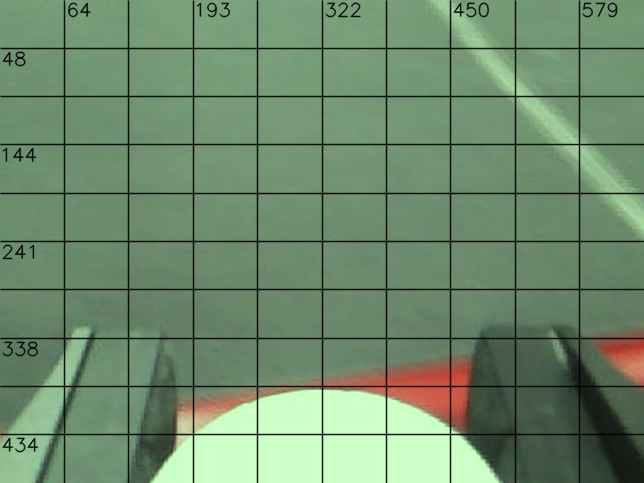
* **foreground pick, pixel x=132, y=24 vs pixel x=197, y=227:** Pixel x=197, y=227
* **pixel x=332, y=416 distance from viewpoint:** 96mm
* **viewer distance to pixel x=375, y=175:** 682mm
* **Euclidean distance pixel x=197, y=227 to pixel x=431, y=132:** 249mm
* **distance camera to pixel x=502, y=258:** 598mm
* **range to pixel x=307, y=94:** 795mm
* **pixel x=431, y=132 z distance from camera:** 746mm
